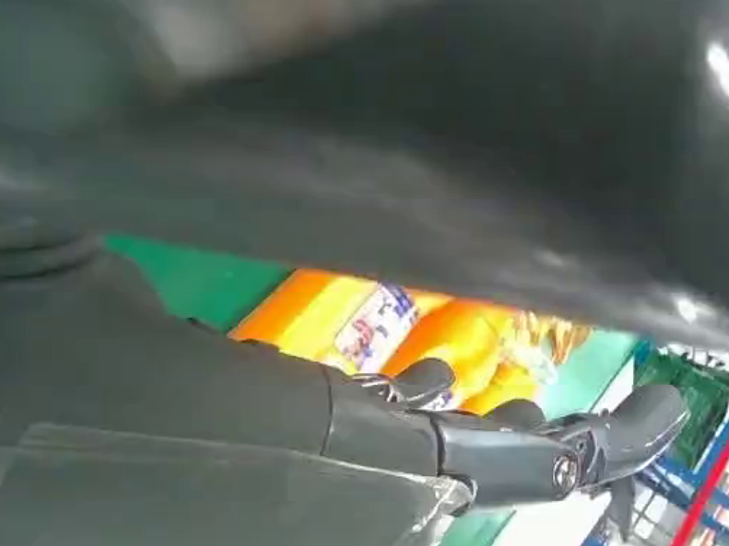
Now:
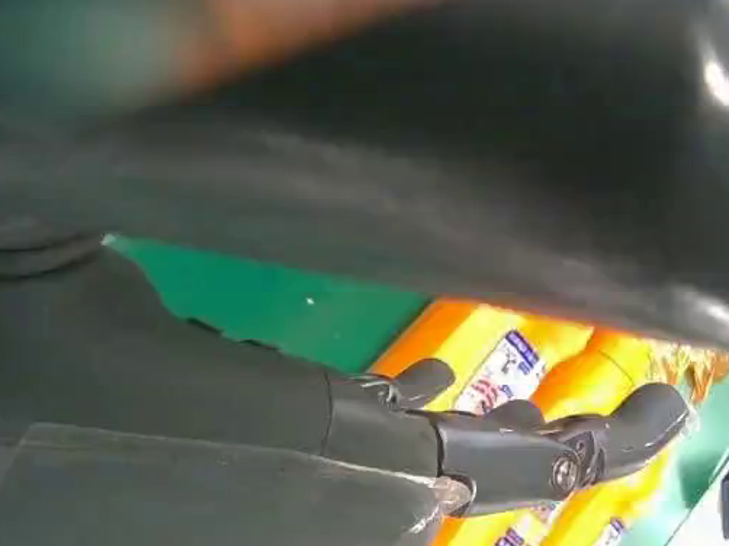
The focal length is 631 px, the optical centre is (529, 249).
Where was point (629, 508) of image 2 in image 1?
hidden
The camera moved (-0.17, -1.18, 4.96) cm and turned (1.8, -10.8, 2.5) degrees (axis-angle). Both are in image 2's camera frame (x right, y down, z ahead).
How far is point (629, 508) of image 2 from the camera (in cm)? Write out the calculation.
Same point in image 1: hidden, so can't triangulate
Estimated depth ≈ 49.3 cm
